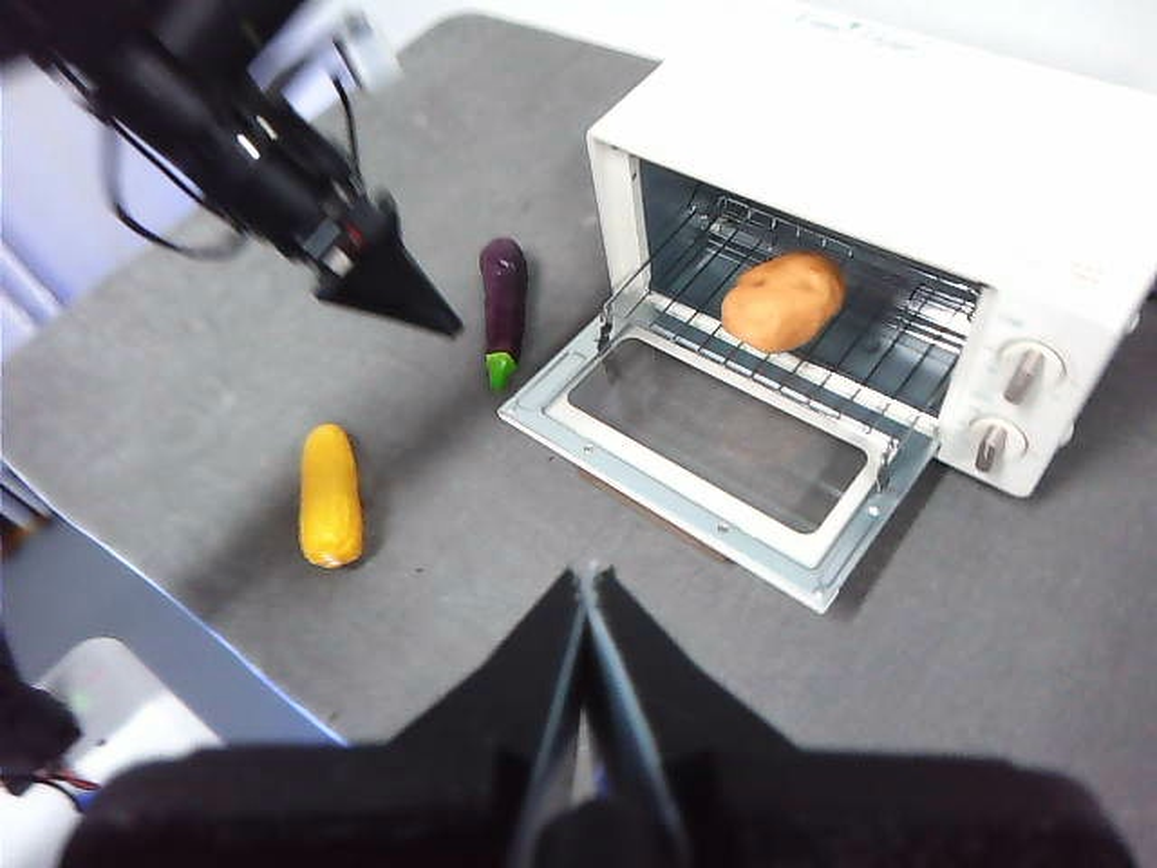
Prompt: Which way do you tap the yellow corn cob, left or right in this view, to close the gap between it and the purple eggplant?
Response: right

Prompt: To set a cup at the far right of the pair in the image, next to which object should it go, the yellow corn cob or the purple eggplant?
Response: the purple eggplant

